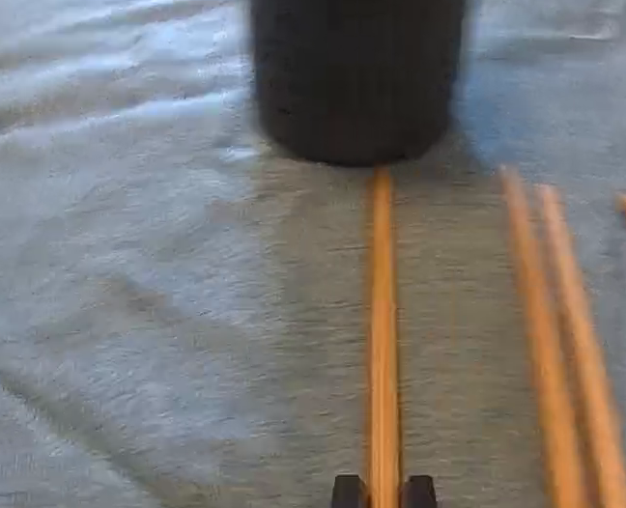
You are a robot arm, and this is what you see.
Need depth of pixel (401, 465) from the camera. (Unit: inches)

5.0

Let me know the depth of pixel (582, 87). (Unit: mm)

231

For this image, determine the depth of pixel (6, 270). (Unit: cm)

17.6

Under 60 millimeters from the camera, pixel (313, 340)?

No

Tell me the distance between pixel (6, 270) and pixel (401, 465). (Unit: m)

0.137

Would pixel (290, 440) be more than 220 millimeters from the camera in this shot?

No

